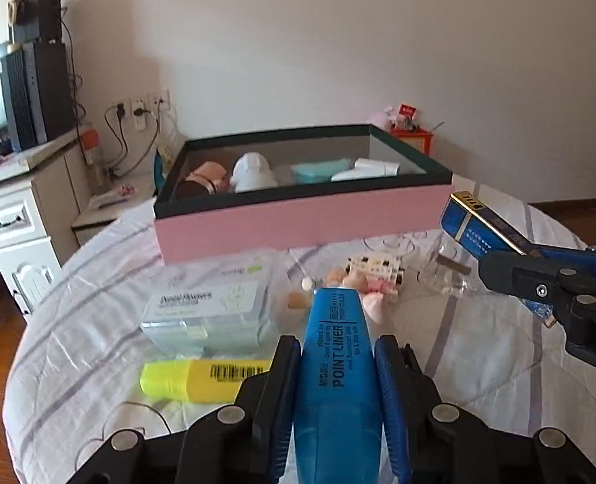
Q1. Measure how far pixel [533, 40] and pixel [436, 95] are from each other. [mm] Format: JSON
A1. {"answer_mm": 743}

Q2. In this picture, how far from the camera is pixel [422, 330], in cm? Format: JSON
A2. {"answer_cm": 22.1}

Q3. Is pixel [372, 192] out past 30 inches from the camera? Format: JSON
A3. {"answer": false}

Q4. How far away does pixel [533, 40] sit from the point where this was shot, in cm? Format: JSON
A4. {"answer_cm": 140.5}

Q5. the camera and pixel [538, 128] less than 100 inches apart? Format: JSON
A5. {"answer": true}

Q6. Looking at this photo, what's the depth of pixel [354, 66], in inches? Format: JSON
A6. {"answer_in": 54.5}

